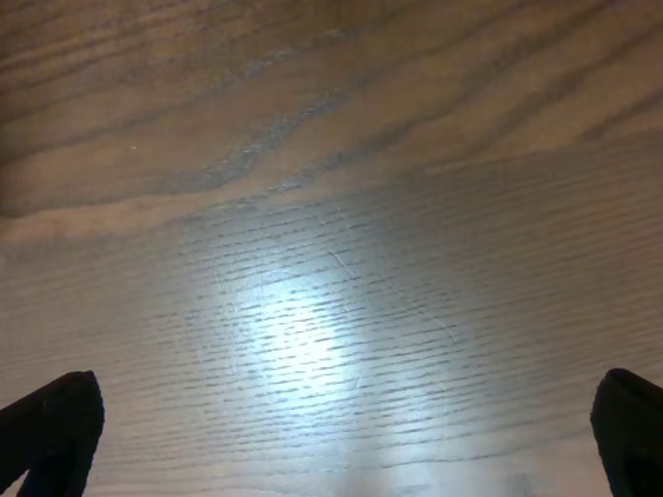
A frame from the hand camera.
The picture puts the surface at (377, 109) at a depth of 19.0 centimeters.
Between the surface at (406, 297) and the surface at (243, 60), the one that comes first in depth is the surface at (243, 60).
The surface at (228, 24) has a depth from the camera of 18.6 centimeters.
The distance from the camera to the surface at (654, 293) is 20.4 centimeters.
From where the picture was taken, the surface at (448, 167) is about 19.5 centimeters away.
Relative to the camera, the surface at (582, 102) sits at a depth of 17.9 centimeters.
